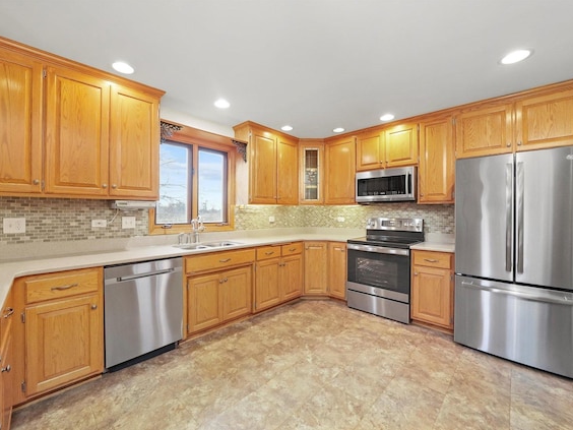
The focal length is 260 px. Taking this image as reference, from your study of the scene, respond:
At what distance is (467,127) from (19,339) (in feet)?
13.6

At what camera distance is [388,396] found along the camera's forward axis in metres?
1.84

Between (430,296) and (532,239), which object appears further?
(430,296)

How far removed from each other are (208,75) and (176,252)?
156 centimetres

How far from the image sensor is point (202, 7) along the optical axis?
143cm

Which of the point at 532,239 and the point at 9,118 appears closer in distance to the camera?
the point at 9,118

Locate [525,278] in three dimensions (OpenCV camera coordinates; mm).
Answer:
(2001, 528, 2277)

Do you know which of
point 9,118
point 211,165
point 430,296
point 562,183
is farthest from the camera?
point 211,165

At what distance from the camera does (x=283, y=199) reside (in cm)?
385

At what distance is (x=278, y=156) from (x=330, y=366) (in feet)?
8.79

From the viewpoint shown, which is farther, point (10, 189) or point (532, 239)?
point (532, 239)

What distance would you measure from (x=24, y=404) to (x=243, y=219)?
2618 millimetres

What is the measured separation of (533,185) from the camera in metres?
2.24

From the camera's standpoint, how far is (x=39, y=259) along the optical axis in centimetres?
192

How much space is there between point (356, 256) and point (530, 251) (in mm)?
1647

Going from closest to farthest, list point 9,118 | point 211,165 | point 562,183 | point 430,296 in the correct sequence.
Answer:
point 9,118, point 562,183, point 430,296, point 211,165

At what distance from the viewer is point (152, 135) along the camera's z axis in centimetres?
239

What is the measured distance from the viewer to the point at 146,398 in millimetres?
1731

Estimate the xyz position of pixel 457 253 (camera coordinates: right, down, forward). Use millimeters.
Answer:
(1653, 374, 2604)

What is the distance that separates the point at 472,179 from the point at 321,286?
7.27 feet

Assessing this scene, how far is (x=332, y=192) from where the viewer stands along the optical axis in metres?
3.95

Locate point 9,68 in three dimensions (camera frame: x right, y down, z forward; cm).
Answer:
(-189, -100, 170)

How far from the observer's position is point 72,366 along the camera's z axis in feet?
5.77
